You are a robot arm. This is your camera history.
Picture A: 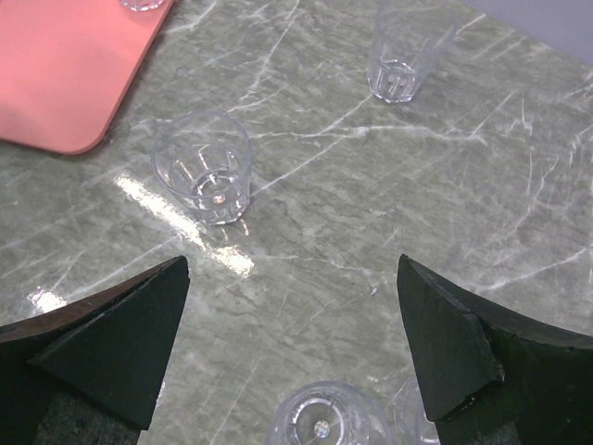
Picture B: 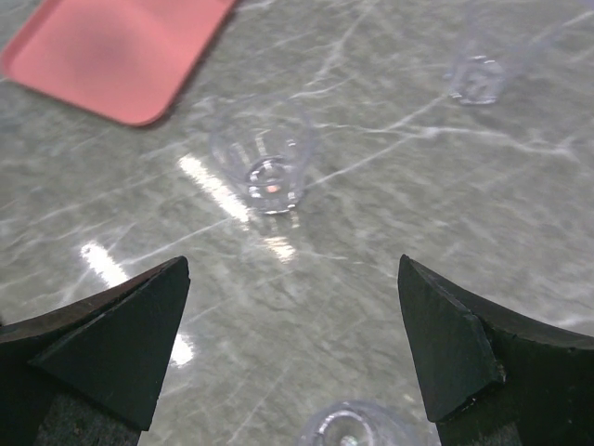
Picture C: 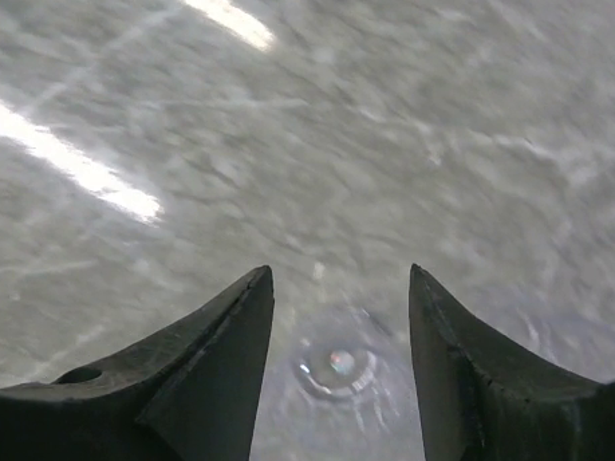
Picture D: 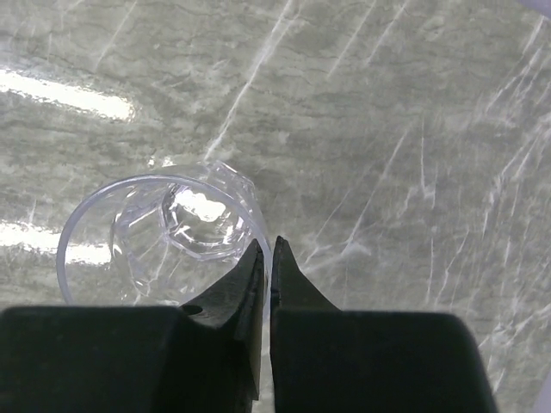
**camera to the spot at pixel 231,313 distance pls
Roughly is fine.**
70 mm.

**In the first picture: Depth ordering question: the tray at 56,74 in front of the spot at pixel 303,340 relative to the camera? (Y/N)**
N.

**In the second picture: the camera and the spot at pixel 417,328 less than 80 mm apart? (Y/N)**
N.

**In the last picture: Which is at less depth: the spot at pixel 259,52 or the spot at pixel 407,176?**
The spot at pixel 259,52.

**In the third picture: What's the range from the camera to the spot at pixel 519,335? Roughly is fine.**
318 mm.

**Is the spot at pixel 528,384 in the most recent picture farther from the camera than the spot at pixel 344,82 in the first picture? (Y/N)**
N.

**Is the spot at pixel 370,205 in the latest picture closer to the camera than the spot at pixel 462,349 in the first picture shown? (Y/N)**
N.

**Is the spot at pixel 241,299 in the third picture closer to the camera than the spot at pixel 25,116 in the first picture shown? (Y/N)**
Y.

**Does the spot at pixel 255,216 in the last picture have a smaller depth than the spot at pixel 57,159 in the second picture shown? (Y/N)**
Y.

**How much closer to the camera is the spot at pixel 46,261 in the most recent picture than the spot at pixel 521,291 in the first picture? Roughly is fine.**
162 mm.

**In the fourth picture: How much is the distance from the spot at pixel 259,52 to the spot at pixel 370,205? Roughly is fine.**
128 mm.

